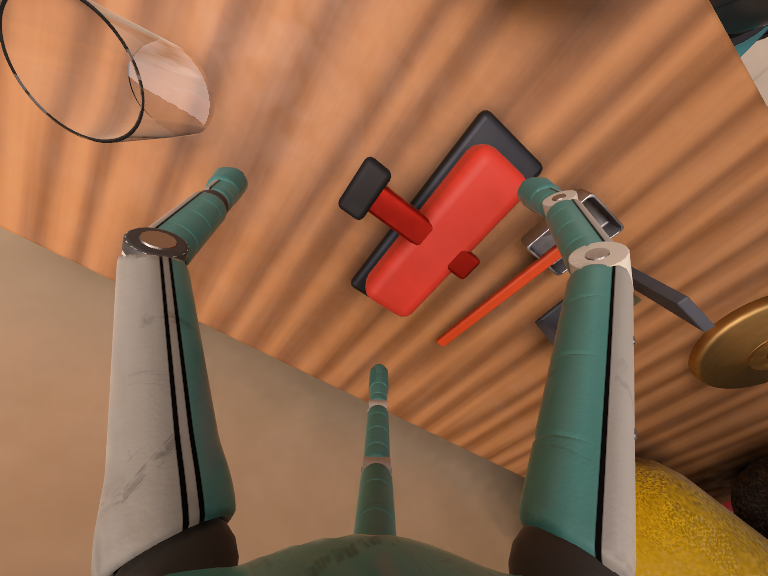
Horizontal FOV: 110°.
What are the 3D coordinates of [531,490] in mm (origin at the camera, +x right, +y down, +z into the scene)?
(25, 34, 45)

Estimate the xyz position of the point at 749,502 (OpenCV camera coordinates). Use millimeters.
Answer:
(602, 353, 444)

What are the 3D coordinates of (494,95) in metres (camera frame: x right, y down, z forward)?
(0.093, -0.162, 0.227)

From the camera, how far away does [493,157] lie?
0.19 metres

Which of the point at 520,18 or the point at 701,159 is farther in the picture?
the point at 701,159

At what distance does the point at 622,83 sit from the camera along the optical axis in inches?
8.79

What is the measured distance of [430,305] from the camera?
0.33 meters

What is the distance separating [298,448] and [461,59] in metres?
0.49

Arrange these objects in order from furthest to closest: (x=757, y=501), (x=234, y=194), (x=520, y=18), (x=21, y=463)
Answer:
(x=757, y=501), (x=21, y=463), (x=520, y=18), (x=234, y=194)

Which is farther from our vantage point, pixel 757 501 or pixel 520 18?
pixel 757 501

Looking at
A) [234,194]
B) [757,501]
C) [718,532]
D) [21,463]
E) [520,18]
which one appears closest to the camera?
[234,194]

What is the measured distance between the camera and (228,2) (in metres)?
0.20

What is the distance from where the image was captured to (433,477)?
51.1 cm

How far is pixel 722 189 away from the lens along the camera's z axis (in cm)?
26.4

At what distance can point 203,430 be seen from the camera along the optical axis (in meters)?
0.05

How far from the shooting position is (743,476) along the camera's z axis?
1.554 feet

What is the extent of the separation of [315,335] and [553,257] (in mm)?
289

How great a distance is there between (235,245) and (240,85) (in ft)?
0.48

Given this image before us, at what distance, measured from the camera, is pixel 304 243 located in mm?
292

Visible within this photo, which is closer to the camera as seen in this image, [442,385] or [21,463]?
[21,463]

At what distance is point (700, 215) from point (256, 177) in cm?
44.8

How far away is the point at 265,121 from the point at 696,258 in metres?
0.47

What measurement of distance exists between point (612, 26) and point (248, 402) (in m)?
0.56
